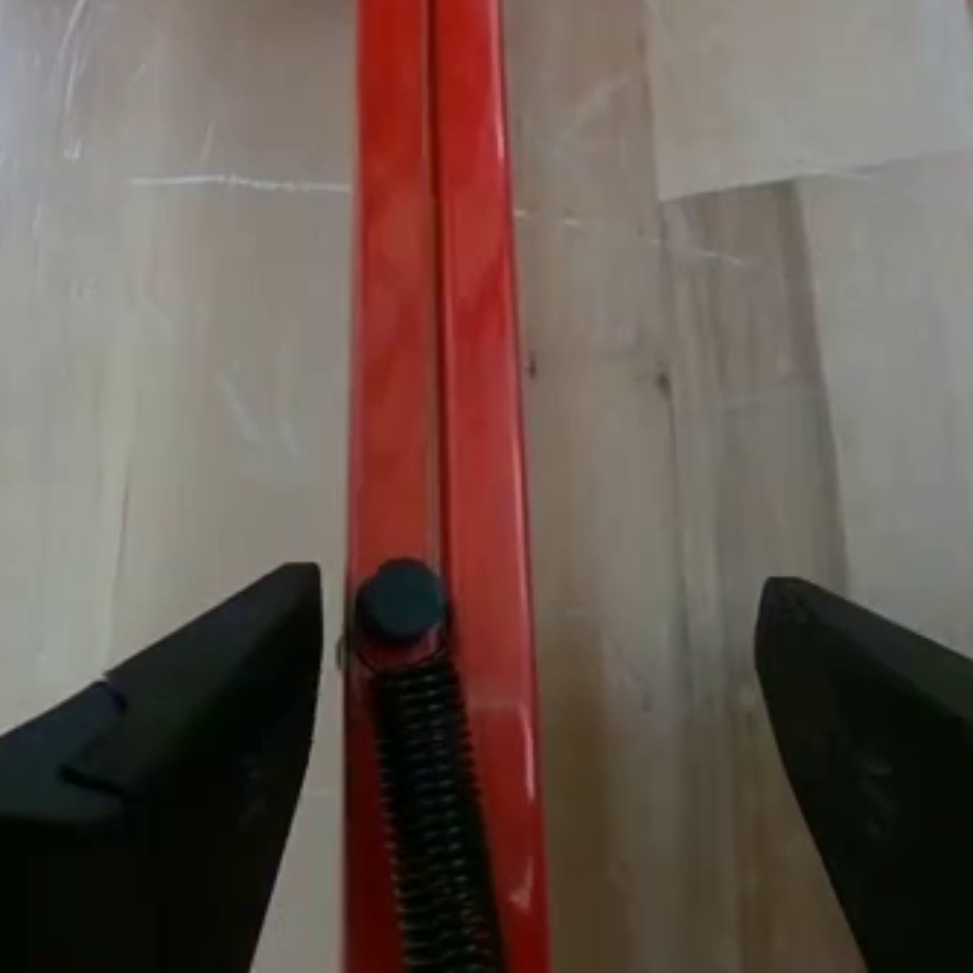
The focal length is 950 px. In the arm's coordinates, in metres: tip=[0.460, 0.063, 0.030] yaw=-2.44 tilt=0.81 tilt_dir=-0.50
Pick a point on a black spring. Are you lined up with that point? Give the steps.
Black spring: pixel (426, 755)
Going straight down, the gripper lands at: (543, 623)
Gap right in the image: about -0.009 m
Gap up in the image: about -0.016 m
Image right, in the arm's axes = (cos(yaw), sin(yaw)) = (cos(-2.44), sin(-2.44)) = (-0.764, -0.645)
Image up, in the arm's axes = (-sin(yaw), cos(yaw)) = (0.645, -0.764)
Move = gap right * image right + gap up * image up = -0.009 * (-0.764, -0.645) + (-0.016) * (0.645, -0.764) = (-0.003, 0.018) m
Target = tip + move = (0.460, 0.063) + (-0.003, 0.018) = (0.457, 0.081) m
Distance to move = sqrt((-0.003)^2 + 0.018^2) = 0.018 m
Lined up (within 0.02 m)? 0.018 < 0.02, so yes
